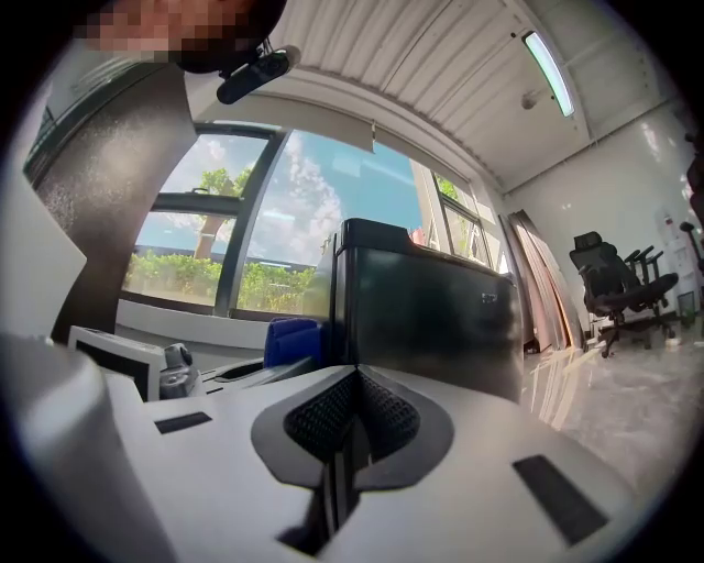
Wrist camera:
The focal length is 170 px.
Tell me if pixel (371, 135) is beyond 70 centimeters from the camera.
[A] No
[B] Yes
[B]
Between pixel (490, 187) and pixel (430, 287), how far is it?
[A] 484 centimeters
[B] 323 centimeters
[B]
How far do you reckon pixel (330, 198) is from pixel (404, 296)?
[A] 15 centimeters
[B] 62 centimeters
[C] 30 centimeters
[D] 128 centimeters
[D]
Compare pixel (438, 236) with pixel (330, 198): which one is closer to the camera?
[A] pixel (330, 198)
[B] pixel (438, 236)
[A]
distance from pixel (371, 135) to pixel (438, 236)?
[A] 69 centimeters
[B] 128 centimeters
[B]
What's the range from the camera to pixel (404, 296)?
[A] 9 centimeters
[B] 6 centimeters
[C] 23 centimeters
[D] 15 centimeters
[D]
